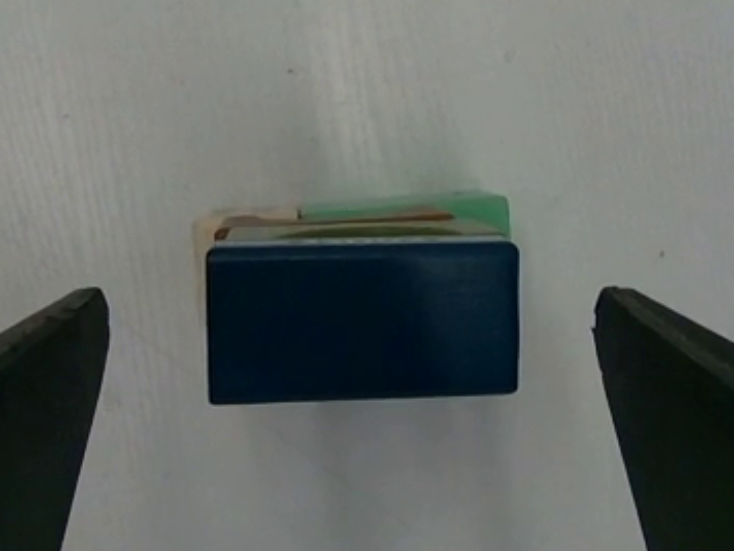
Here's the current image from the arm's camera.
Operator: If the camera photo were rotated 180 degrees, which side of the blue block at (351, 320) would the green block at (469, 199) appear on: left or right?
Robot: left
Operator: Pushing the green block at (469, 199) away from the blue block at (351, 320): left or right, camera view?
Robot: right
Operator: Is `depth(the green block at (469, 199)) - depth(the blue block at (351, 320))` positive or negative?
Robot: positive
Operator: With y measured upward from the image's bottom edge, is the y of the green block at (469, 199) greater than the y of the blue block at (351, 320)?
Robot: yes
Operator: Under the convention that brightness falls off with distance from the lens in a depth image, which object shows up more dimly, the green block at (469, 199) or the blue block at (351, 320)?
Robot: the green block
